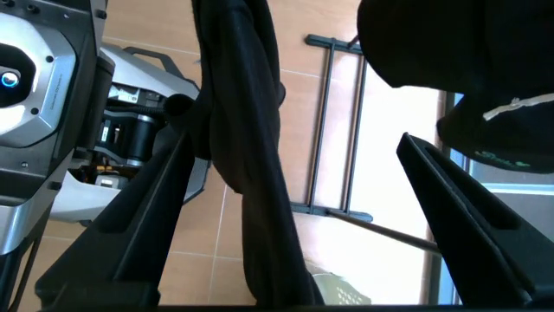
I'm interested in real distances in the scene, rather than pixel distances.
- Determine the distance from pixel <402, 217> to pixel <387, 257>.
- 181 millimeters.
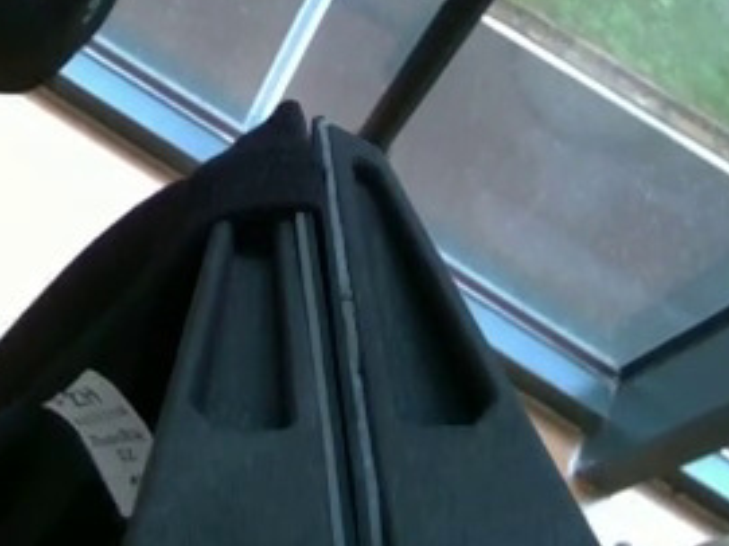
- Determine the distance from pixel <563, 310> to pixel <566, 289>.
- 49 millimeters.
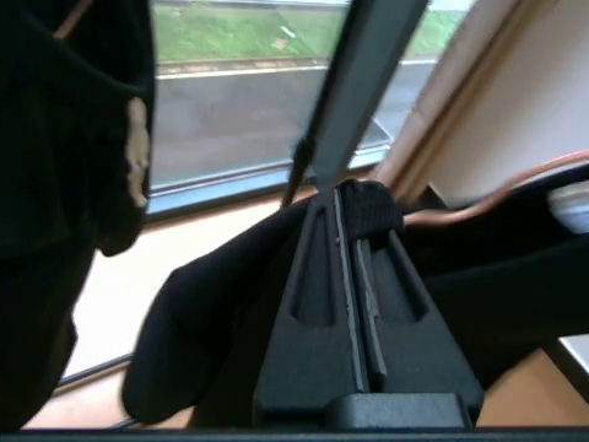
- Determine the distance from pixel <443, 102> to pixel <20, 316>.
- 1240 millimeters.
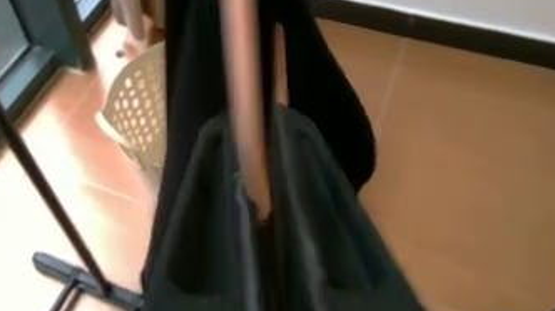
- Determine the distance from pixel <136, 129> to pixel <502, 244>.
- 853 millimeters.
